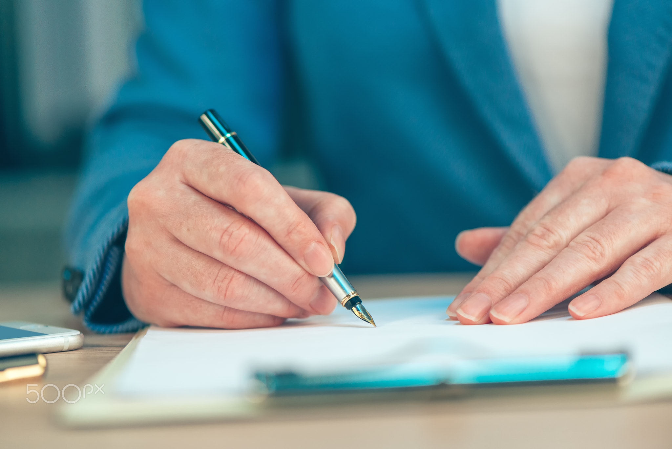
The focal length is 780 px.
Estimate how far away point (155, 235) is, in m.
0.38
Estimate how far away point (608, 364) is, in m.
0.27
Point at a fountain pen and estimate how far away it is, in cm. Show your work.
Pixel: (335, 275)
Opposite edges: (206, 111), (373, 325)
Span in the image = sqrt((373 - 206)^2 + (325 - 111)^2) = 271 px
Physical span ≈ 13.1 cm
Depth = focal length * physical span / span in the image = 780 * 13.1 / 271 = 37.7 cm
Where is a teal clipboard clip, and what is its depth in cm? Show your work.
Pixel: (454, 374)
Opposite edges: (258, 379), (629, 366)
Span in the image = sqrt((629 - 258)^2 + (379 - 366)^2) = 371 px
Physical span ≈ 12.7 cm
Depth = focal length * physical span / span in the image = 780 * 12.7 / 371 = 26.7 cm
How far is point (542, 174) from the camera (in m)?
0.55
